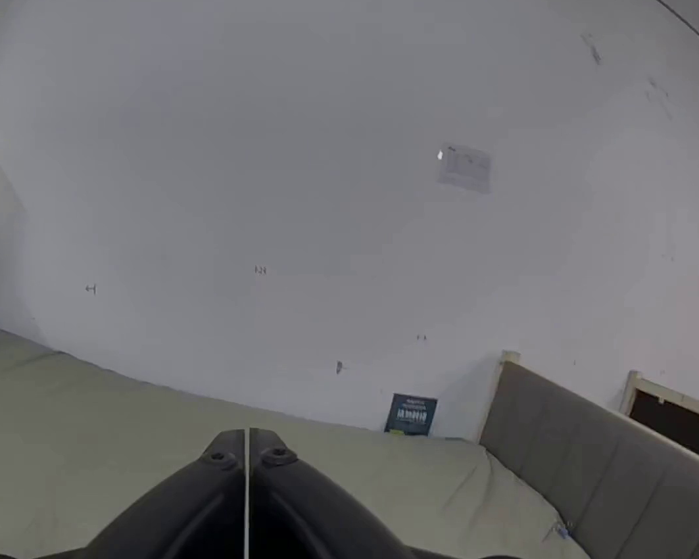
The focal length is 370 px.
What is the depth value of the spot at (204, 79) in m?
Relative to the camera, the spot at (204, 79) sits at a depth of 1.2 m.
Which object lies further away from the lens, the spot at (73, 307) or the spot at (416, 464)?
Looking at the spot at (73, 307) and the spot at (416, 464), the one further back is the spot at (73, 307).
Please verify whether the lens is less than 2 m from the spot at (481, 330).
Yes.
How far back from the lens is the spot at (157, 384) in m?
The z-distance from the camera to the spot at (157, 384) is 1.2 m.
Please give distance of the spot at (204, 79) from the spot at (416, 464). Give it in m.
The spot at (204, 79) and the spot at (416, 464) sit about 1.5 m from each other.
How far is the spot at (212, 291) from the spot at (481, 330) in m?
The actual distance between the spot at (212, 291) and the spot at (481, 330) is close to 1.0 m.
Please report the distance between the lens and the spot at (566, 211). Give it in m.
The image puts the spot at (566, 211) at a depth of 1.4 m.
Is the spot at (212, 291) less than 0.73 m away from where the picture was taken?
No.
